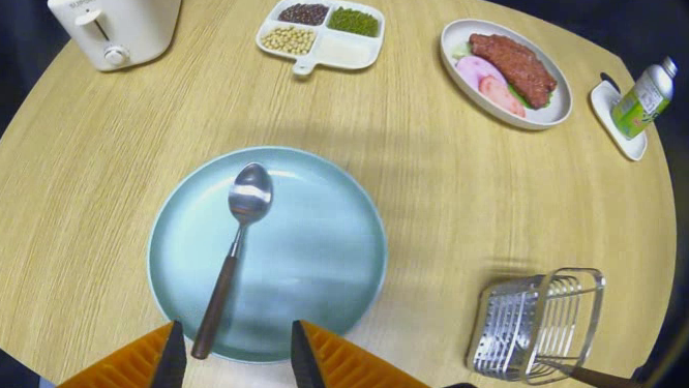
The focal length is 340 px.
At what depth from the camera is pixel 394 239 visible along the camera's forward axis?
320 millimetres

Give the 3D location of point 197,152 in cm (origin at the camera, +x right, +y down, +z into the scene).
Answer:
(-15.8, -5.3, 34.1)

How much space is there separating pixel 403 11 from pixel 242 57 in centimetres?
28.9

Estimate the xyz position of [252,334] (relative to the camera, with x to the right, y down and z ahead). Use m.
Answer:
(-0.071, 0.141, 0.264)

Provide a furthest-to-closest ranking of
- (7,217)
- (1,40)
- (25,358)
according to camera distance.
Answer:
(1,40)
(7,217)
(25,358)

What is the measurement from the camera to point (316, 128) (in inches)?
14.39

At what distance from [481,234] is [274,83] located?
308 millimetres

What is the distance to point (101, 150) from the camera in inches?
12.93

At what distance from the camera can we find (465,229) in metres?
0.330

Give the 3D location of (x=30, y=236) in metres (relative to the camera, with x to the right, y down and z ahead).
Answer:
(-0.358, 0.062, 0.267)

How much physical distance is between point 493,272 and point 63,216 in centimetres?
47.5

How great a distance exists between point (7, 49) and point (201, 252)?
2.854 feet

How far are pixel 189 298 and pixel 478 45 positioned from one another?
505 mm

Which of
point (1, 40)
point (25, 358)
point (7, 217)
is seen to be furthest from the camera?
point (1, 40)

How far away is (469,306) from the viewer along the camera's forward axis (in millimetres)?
300

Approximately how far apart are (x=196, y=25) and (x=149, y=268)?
0.439 meters

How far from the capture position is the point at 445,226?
1.083 feet

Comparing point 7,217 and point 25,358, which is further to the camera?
point 7,217

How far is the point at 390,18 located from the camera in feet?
1.550

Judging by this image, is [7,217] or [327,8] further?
[327,8]

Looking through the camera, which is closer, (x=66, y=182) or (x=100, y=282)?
(x=100, y=282)

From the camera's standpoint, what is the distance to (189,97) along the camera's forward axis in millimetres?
374

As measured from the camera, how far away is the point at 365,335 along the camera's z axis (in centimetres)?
28.2
